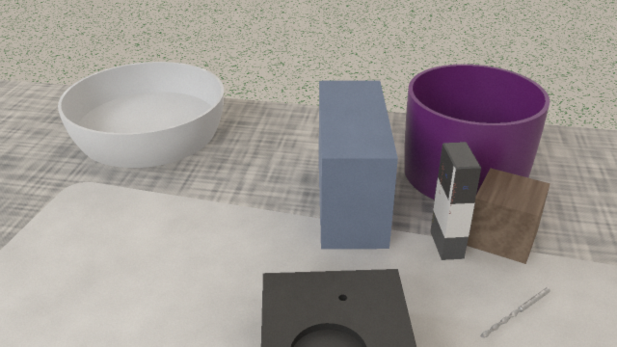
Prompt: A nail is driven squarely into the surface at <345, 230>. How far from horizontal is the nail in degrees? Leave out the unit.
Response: 0

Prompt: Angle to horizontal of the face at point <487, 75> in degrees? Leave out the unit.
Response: 90

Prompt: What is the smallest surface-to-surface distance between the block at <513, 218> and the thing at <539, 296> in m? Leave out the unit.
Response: 0.022

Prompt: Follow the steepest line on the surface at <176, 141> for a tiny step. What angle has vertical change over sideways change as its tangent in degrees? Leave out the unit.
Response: 78

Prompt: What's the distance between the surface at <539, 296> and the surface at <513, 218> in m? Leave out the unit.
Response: 0.046

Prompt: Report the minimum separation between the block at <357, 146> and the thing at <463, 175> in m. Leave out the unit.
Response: 0.028

